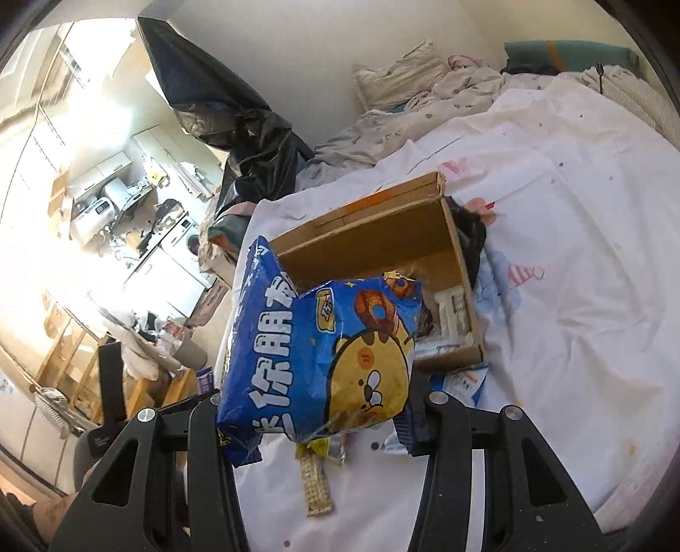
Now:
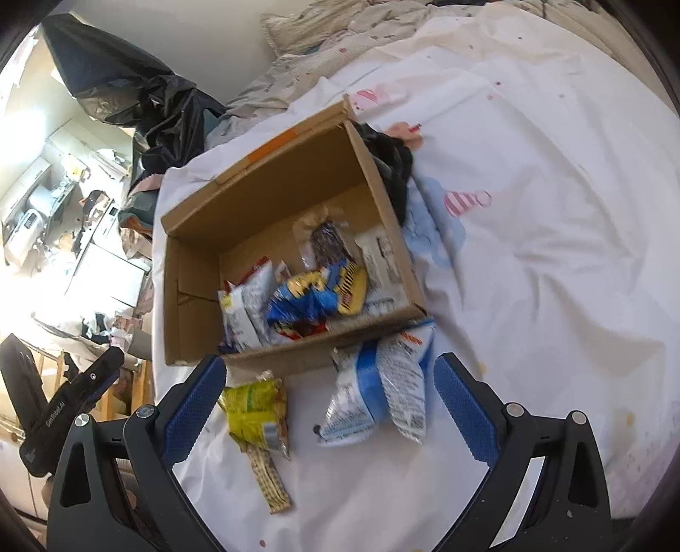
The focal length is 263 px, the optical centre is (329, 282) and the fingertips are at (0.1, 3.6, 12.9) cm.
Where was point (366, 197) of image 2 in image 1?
[449, 263]
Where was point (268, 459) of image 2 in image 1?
[321, 467]
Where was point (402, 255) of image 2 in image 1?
[474, 312]
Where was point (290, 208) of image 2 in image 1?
[379, 260]
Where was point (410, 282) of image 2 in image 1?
[477, 332]
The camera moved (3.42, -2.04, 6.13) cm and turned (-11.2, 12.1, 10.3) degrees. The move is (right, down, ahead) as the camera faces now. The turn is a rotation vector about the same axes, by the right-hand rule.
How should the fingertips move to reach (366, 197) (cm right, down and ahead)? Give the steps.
Same point in image 1: (449, 263)
Lens distortion: too large to triangulate
Depth ≈ 29.6 cm
Right of the camera ≈ 4.4 cm
Down from the camera ≈ -10.1 cm
From the fingertips = (right, down, depth) − fingertips = (4.4, -10.1, 29.6) − (0.1, 3.6, 12.9) = (4.3, -13.7, 16.7) cm
Is that point where the fingertips would close? no
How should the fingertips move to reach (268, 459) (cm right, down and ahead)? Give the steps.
Same point in image 1: (321, 467)
Lens distortion: large, but it has little effect on this depth
Corrected for the turn = (321, 467) rotated by (11.2, -12.1, -10.3) degrees = (295, 404)
Parallax in y = 404 − 459 = -55 px
Pixels from centre = 404 − 282 = 122 px
Depth = (focal length × move down − pixels from centre × move ahead) ÷ parallax = (263 × (-2.04) − 122 × 6.13) ÷ (-55) = (-536.52 − 747.86) ÷ (-55) = -1284.38 ÷ (-55) = 23.4 cm
Right of the camera ≈ -6.6 cm
Down from the camera ≈ 19.3 cm
From the fingertips = (right, down, depth) − fingertips = (-6.6, 19.3, 23.4) − (0.1, 3.6, 12.9) = (-6.7, 15.7, 10.5) cm
Is that point where the fingertips would close? no
